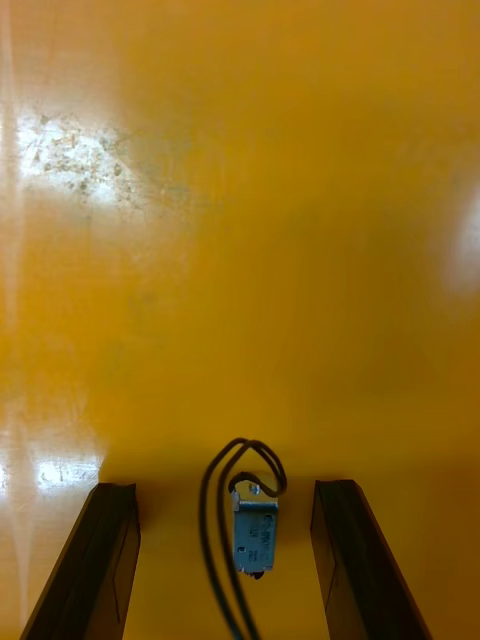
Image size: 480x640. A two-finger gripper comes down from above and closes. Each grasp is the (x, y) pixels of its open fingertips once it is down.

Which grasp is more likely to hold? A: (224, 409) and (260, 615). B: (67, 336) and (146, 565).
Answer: A

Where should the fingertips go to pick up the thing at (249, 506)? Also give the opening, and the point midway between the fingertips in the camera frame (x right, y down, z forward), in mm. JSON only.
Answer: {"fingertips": [[188, 523], [313, 517]], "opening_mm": 32, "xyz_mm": [5, 54, 101]}

